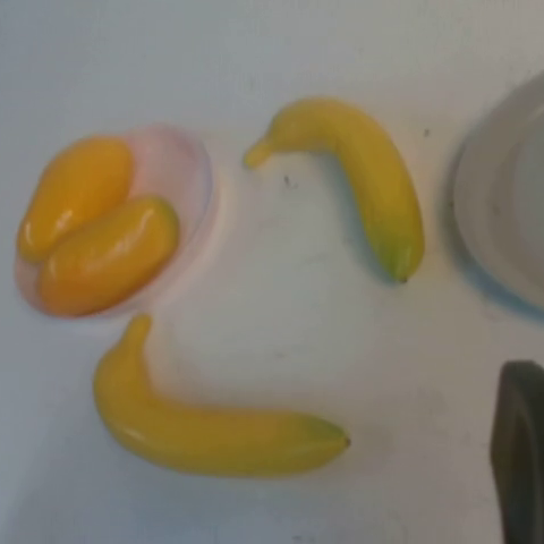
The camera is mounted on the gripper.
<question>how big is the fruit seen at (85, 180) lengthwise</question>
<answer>approx. 108 millimeters</answer>
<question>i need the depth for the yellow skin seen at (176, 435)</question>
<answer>approx. 392 millimeters</answer>
